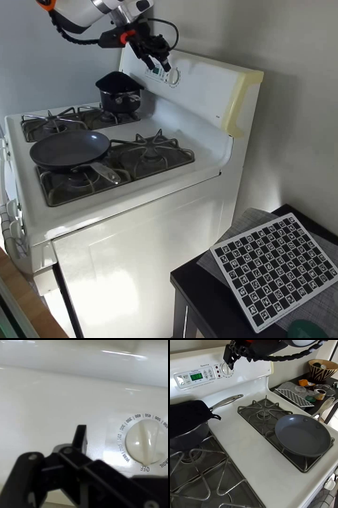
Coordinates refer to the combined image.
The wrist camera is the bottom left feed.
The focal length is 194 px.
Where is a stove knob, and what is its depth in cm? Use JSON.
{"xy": [147, 442], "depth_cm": 23.1}
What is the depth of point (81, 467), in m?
0.094
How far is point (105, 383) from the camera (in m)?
0.274
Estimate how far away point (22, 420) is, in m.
0.249
